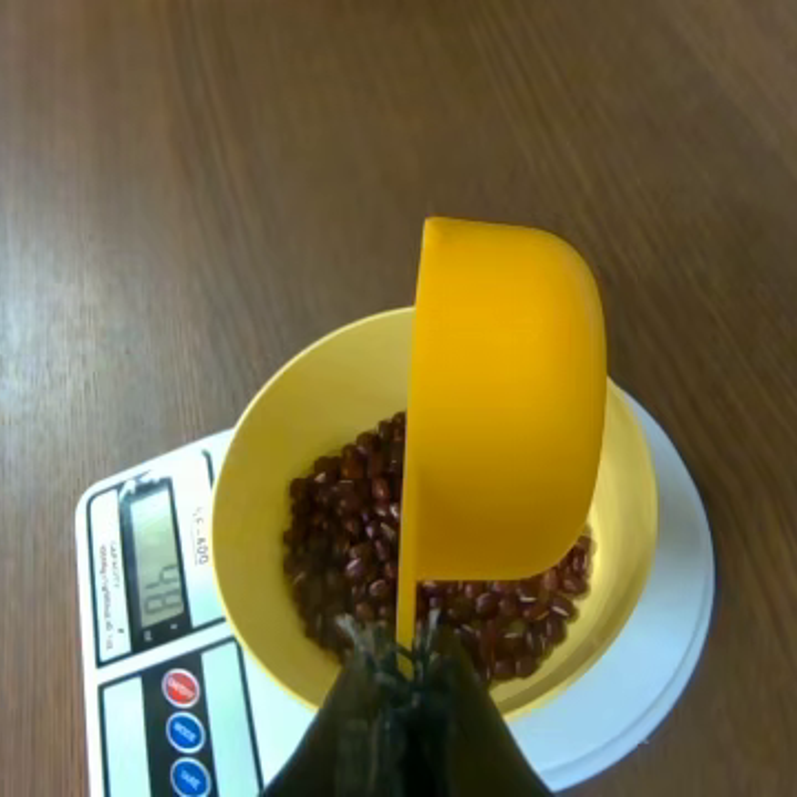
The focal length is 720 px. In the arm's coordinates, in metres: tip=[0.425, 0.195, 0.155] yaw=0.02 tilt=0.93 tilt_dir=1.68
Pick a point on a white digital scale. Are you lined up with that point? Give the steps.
White digital scale: at (195, 727)
Going straight down, the gripper lands at: (480, 736)
Offset right in the picture ≈ -0.092 m
Offset up in the picture ≈ 0.002 m
Picture right, in the arm's axes = (cos(yaw), sin(yaw)) = (cos(0.02), sin(0.02)) = (1.000, 0.020)
Picture up, in the arm's axes = (-sin(yaw), cos(yaw)) = (-0.020, 1.000)
Move = offset right × picture right + offset up × picture up = -0.092 × (1.000, 0.020) + 0.002 × (-0.020, 1.000) = (-0.092, 0.000) m
Target = tip + move = (0.425, 0.195) + (-0.092, 0.000) = (0.333, 0.195) m
Length of the move = √((-0.092)² + 0.000²) = 0.092 m
Lined up (within 0.02 m)? 0.092 ≥ 0.02, so no
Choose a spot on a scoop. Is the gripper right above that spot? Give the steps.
Scoop: at (505, 406)
Going straight down, the gripper lands at: (480, 736)
Offset right in the picture ≈ 0.014 m
Offset up in the picture ≈ 0.033 m
Picture right, in the arm's axes = (cos(yaw), sin(yaw)) = (cos(0.02), sin(0.02)) = (1.000, 0.020)
Picture up, in the arm's axes = (-sin(yaw), cos(yaw)) = (-0.020, 1.000)
Move = offset right × picture right + offset up × picture up = 0.014 × (1.000, 0.020) + 0.033 × (-0.020, 1.000) = (0.013, 0.033) m
Target = tip + move = (0.425, 0.195) + (0.013, 0.033) = (0.438, 0.228) m
Length of the move = √(0.013² + 0.033²) = 0.035 m
Lined up (within 0.02 m)? 0.035 ≥ 0.02, so no
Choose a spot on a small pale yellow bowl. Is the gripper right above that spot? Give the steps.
Small pale yellow bowl: at (333, 390)
Going straight down, the gripper lands at: (480, 736)
Offset right in the picture ≈ -0.039 m
Offset up in the picture ≈ 0.095 m
Picture right, in the arm's axes = (cos(yaw), sin(yaw)) = (cos(0.02), sin(0.02)) = (1.000, 0.020)
Picture up, in the arm's axes = (-sin(yaw), cos(yaw)) = (-0.020, 1.000)
Move = offset right × picture right + offset up × picture up = -0.039 × (1.000, 0.020) + 0.095 × (-0.020, 1.000) = (-0.041, 0.094) m
Target = tip + move = (0.425, 0.195) + (-0.041, 0.094) = (0.384, 0.289) m
Length of the move = √((-0.041)² + 0.094²) = 0.103 m
Lined up (within 0.02 m)? 0.103 ≥ 0.02, so no
